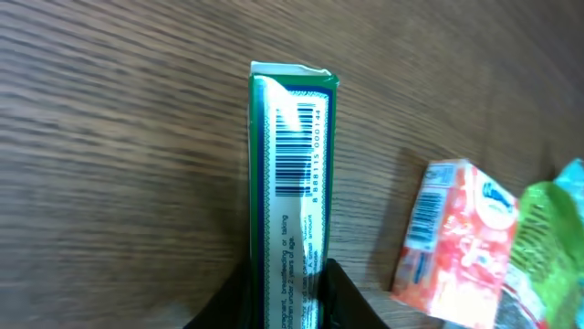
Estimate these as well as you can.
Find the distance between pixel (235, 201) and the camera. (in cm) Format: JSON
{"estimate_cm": 10.5}

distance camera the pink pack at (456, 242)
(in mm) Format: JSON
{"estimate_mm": 135}

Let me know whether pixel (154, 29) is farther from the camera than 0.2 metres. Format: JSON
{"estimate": false}

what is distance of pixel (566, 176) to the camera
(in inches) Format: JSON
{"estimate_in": 9.4}

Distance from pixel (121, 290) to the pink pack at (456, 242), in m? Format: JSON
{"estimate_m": 0.135}

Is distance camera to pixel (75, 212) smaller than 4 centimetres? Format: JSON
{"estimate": false}

